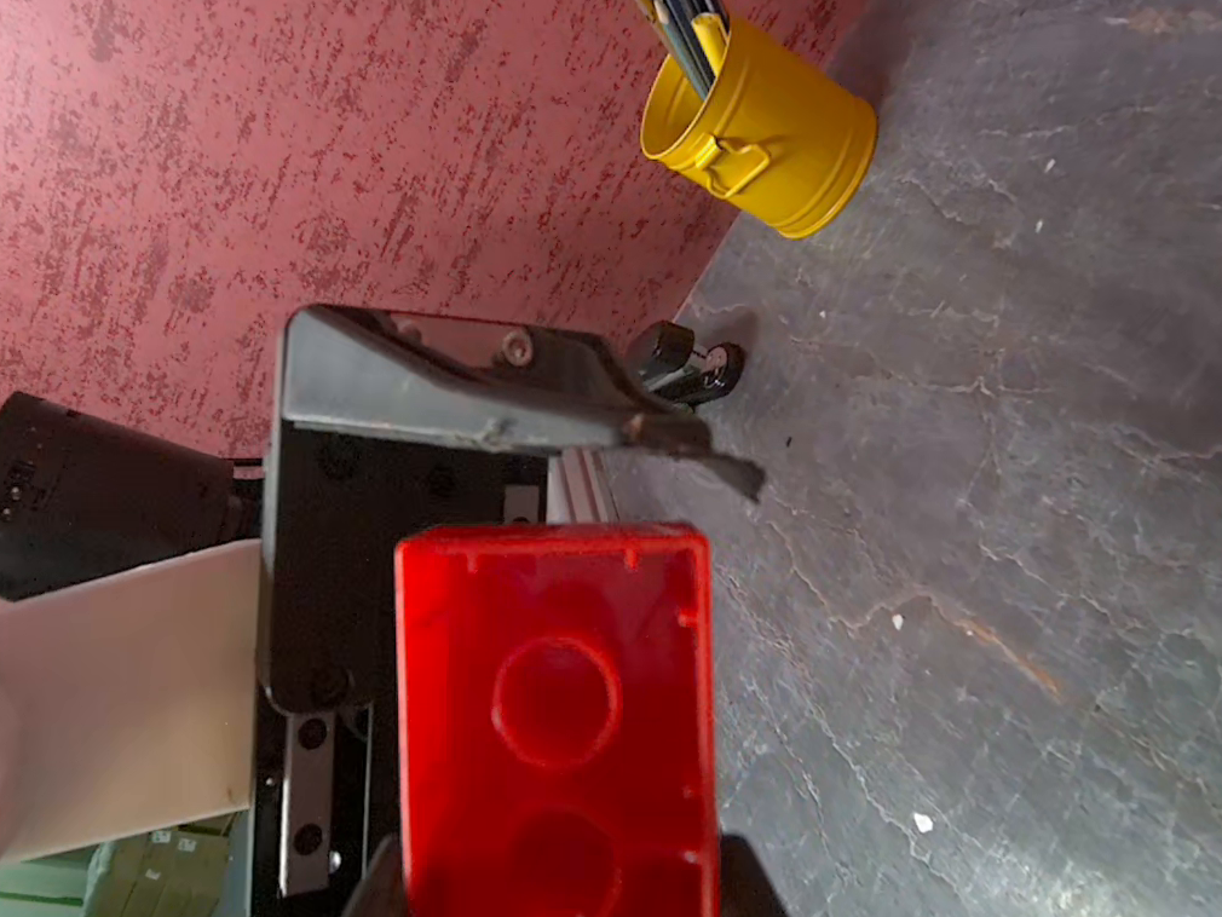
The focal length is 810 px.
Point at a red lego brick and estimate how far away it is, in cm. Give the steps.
Pixel: (555, 633)
Endpoints: (404, 853), (715, 845)
Size in pixels = √((715 - 404)² + (853 - 845)²) = 311 px
Actual size ≈ 3.0 cm
Distance = focal length × actual size / size in pixels = 810 × 3.0 / 311 = 7.8 cm
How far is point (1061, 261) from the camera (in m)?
0.36
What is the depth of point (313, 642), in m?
0.15
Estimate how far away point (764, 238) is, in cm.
57.9
